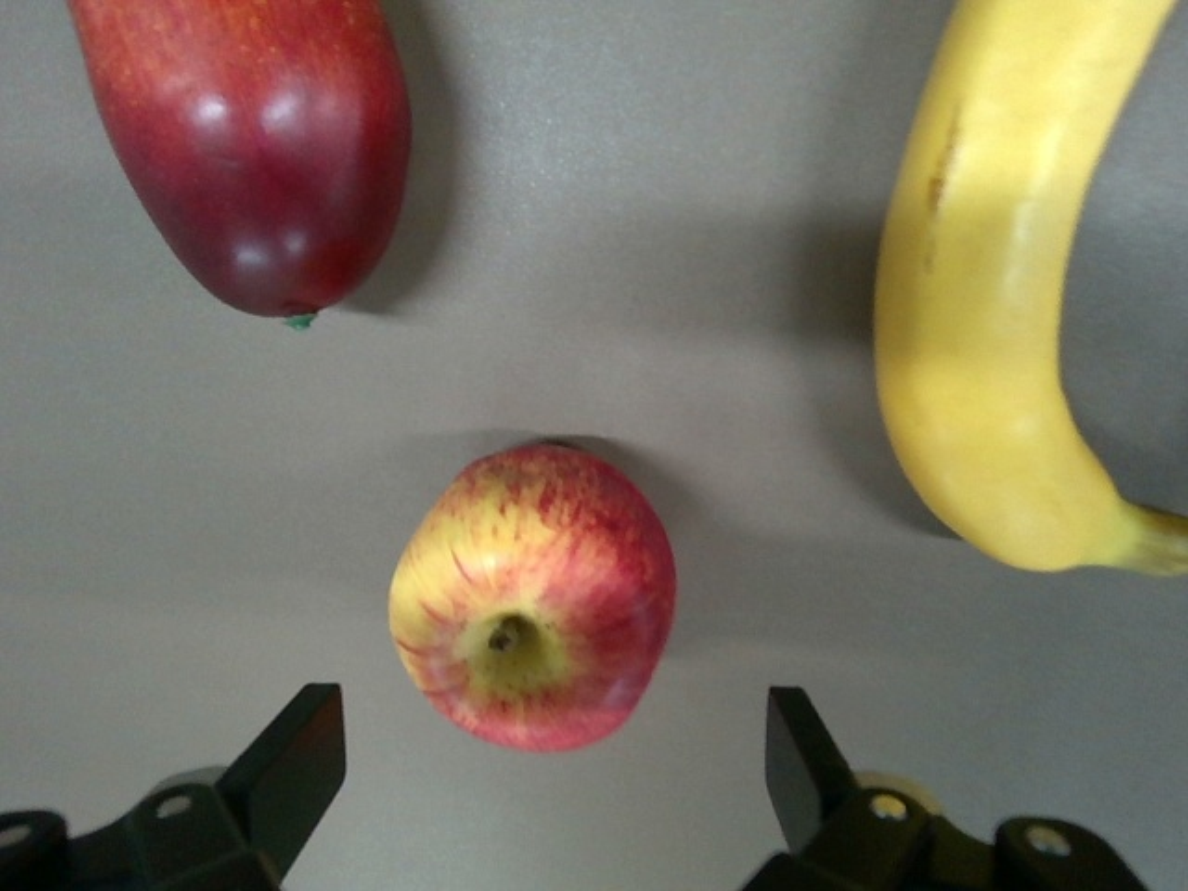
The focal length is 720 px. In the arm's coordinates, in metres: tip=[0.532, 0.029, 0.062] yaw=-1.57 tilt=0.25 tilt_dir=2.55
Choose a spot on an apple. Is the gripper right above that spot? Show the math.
Apple: pixel (533, 594)
Where the gripper would land: (560, 708)
Offset right in the image ≈ -0.005 m
Offset up in the image ≈ 0.029 m
Image right, in the arm's axes = (cos(yaw), sin(yaw)) = (cos(-1.57), sin(-1.57)) = (0.001, -1.000)
Image up, in the arm's axes = (-sin(yaw), cos(yaw)) = (1.000, 0.001)
Move = offset right × image right + offset up × image up = -0.005 × (0.001, -1.000) + 0.029 × (1.000, 0.001) = (0.029, 0.005) m
New position = tip + move = (0.532, 0.029) + (0.029, 0.005) = (0.561, 0.034) m
Length of the move = √(0.029² + 0.005²) = 0.029 m
Lined up (within 0.02 m)? 0.029 ≥ 0.02, so no
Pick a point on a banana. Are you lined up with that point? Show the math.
Banana: pixel (1033, 78)
Where the gripper would land: (560, 708)
Offset right in the image ≈ 0.093 m
Offset up in the image ≈ 0.135 m
Image right, in the arm's axes = (cos(yaw), sin(yaw)) = (cos(-1.57), sin(-1.57)) = (0.001, -1.000)
Image up, in the arm's axes = (-sin(yaw), cos(yaw)) = (1.000, 0.001)
Move = offset right × image right + offset up × image up = 0.093 × (0.001, -1.000) + 0.135 × (1.000, 0.001) = (0.135, -0.093) m
New position = tip + move = (0.532, 0.029) + (0.135, -0.093) = (0.667, -0.064) m
Length of the move = √(0.135² + (-0.093)²) = 0.164 m
Lined up (within 0.02 m)? 0.164 ≥ 0.02, so no
